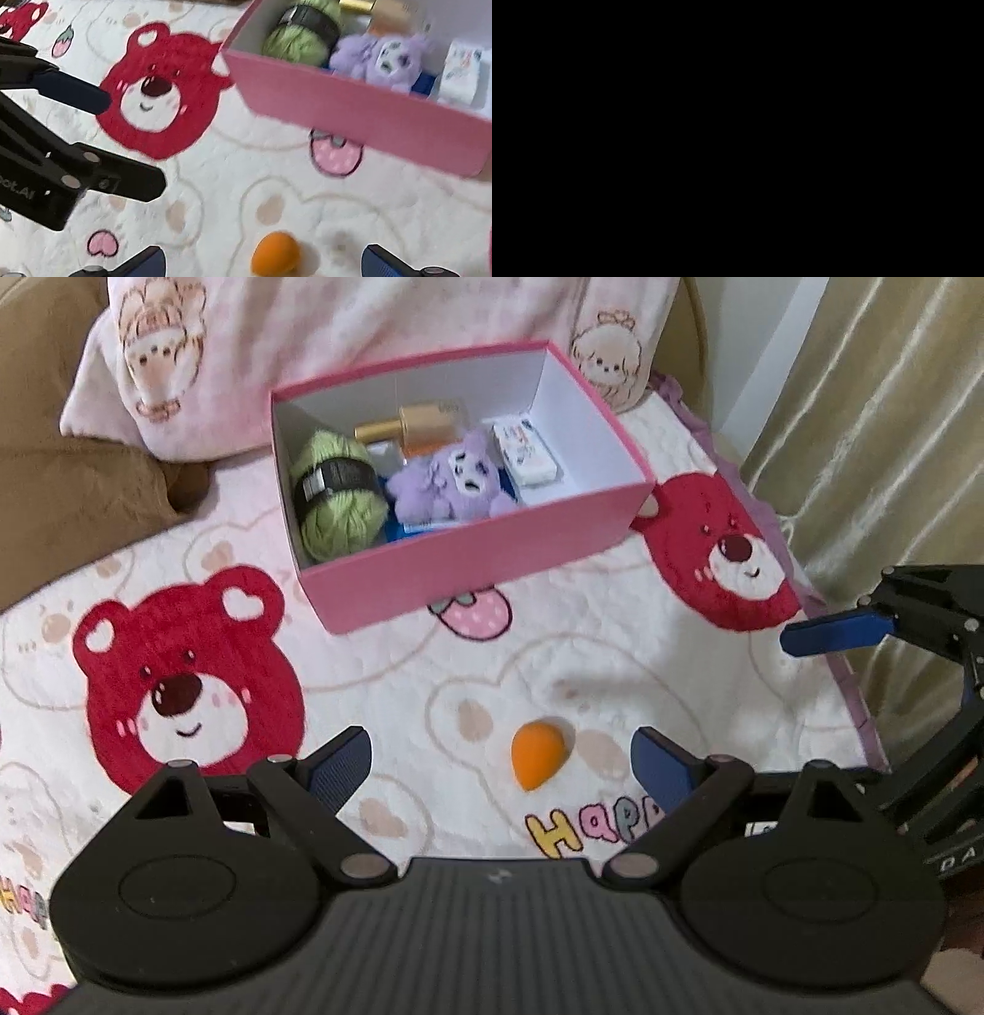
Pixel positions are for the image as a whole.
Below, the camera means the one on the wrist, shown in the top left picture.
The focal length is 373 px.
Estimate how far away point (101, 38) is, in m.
0.603
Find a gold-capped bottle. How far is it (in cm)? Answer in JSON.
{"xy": [381, 9], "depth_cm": 40.2}
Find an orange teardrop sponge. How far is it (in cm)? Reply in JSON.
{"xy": [276, 254], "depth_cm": 33.3}
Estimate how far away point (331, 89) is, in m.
0.336
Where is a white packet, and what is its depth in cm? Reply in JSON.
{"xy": [463, 69], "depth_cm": 38.5}
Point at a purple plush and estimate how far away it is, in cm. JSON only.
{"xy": [386, 56], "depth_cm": 38.0}
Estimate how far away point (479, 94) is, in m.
0.388
